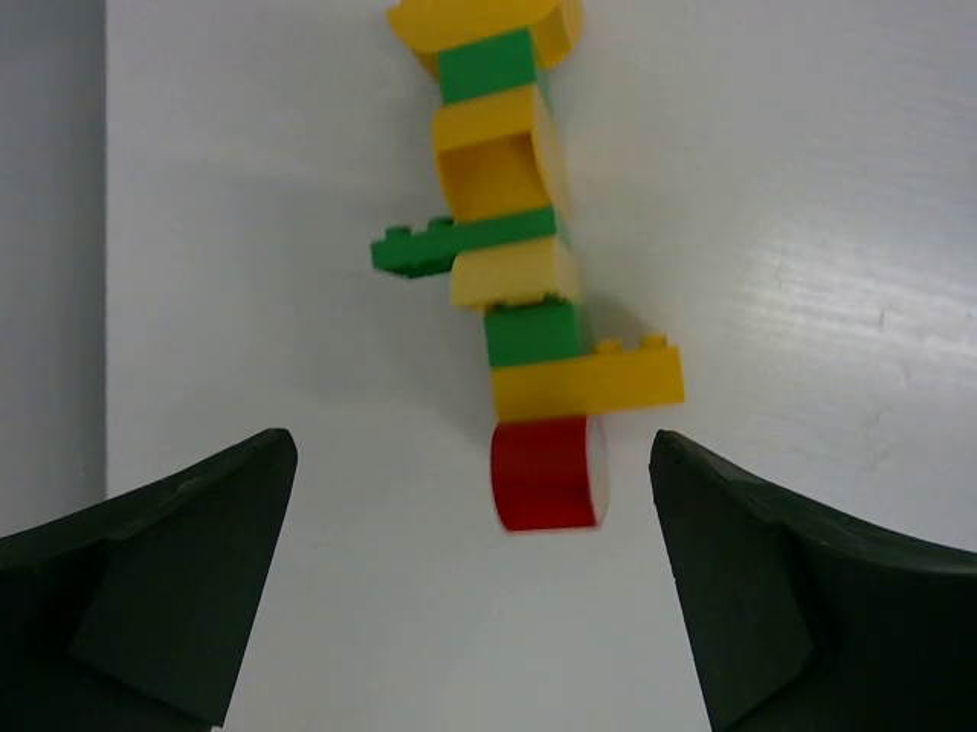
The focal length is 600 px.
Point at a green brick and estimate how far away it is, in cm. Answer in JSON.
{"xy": [486, 67], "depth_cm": 18.9}
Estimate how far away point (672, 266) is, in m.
0.229
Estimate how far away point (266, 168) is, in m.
0.259
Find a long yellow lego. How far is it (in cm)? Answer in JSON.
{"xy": [615, 380], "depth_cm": 19.6}
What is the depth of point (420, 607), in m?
0.298
